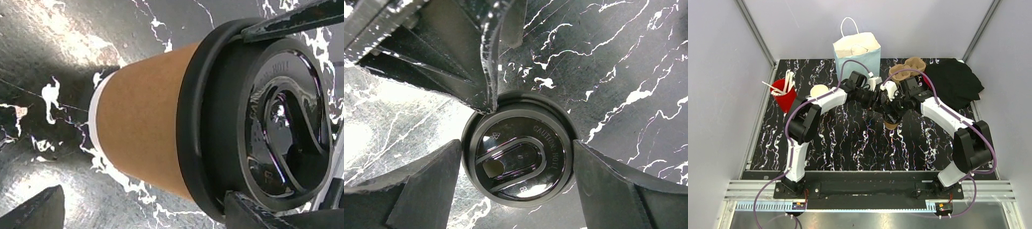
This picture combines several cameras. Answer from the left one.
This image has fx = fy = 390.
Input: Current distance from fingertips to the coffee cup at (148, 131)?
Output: 0.032 m
